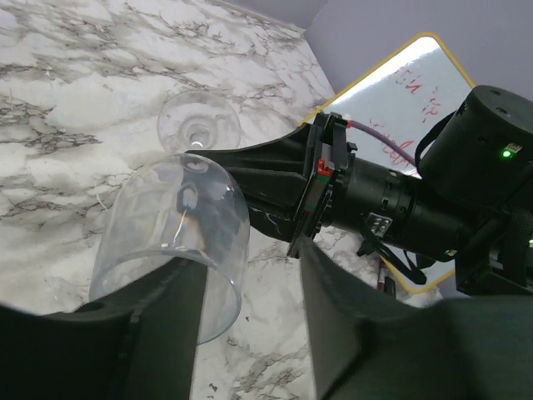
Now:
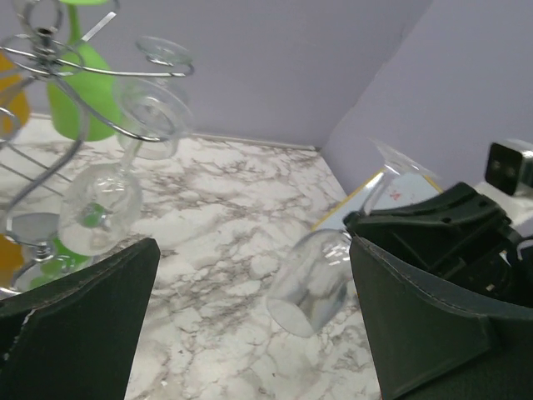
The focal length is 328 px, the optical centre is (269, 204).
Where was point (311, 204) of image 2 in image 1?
[293, 97]
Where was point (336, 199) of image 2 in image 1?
[323, 96]
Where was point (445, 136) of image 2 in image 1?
[481, 14]
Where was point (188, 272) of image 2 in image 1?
[118, 172]
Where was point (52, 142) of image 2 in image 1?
out of view
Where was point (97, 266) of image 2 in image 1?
on the gripper
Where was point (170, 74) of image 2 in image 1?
out of view
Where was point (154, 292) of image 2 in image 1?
[57, 199]
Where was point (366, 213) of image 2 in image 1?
moved
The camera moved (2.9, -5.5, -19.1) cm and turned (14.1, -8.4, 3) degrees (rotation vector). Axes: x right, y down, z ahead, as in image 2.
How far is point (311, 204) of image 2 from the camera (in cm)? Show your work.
Same point in image 1: (293, 97)
Lens distortion: small
Corrected for the turn = (293, 97) rotated by (-14.1, 8.4, -3) degrees = (337, 178)
Disparity in x = 337 - 311 = 26 px
Pixels from centre = 337 - 269 = 68 px
Depth = (focal length * move right - pixels from centre * move ahead) / disparity = (328 * 2.9 - 68 * (-19.1)) / 26 = (951.2 - (-1298.8)) / 26 = 2250 / 26 = 86.5 cm
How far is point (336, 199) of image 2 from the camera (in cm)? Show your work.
Same point in image 1: (323, 96)
Lens distortion: small
Corrected for the turn = (323, 96) rotated by (-14.1, 8.4, -3) degrees = (366, 174)
Disparity in x = 366 - 336 = 30 px
Pixels from centre = 366 - 269 = 97 px
Depth = (focal length * move right - pixels from centre * move ahead) / disparity = (328 * 2.9 - 97 * (-19.1)) / 30 = (951.2 - (-1852.7)) / 30 = 2803.9 / 30 = 93.5 cm
